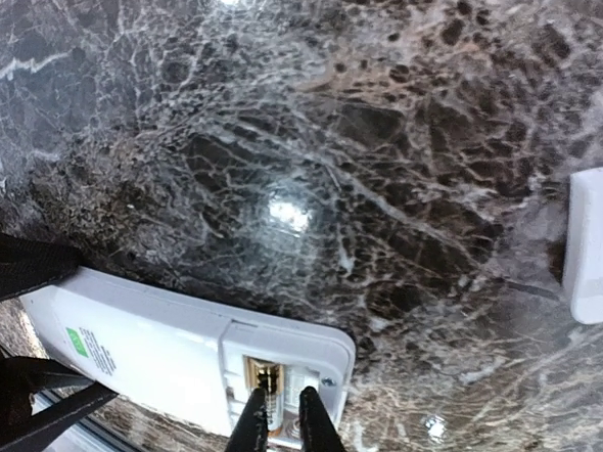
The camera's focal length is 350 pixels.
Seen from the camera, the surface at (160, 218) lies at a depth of 9.5 cm.
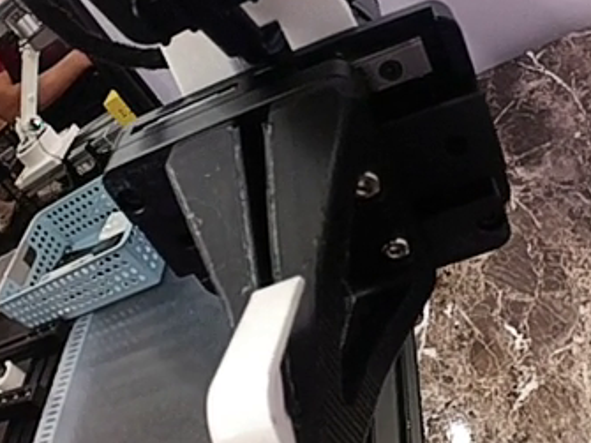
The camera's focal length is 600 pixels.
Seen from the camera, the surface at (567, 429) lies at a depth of 35.9 cm.
